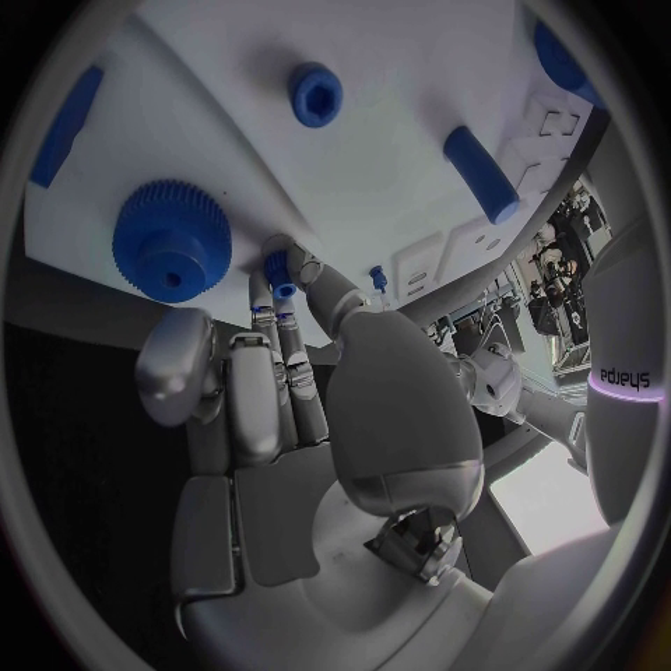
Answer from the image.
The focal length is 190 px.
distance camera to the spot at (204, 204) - 5.9 centimeters
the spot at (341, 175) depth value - 7.7 centimeters
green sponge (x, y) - not in view
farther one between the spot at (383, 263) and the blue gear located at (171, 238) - the spot at (383, 263)
